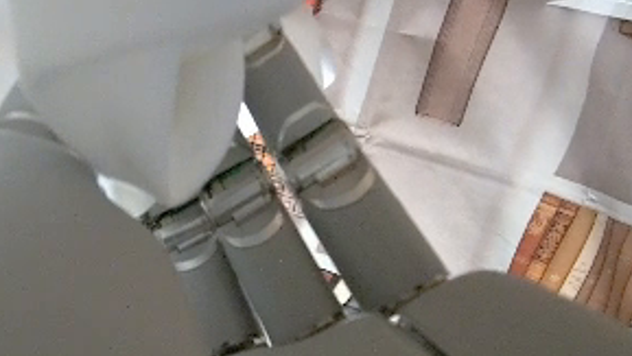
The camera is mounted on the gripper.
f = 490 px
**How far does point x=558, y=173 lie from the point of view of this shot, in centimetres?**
I'd estimate 62.2 cm.

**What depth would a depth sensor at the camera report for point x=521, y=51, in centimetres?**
Somewhere near 59.7 cm.

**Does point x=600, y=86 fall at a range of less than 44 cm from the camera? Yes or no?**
no

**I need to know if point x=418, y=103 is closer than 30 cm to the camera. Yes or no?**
no

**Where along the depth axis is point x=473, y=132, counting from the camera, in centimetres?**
That's 60.7 cm.

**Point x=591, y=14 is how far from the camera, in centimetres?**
Close to 60.5 cm.

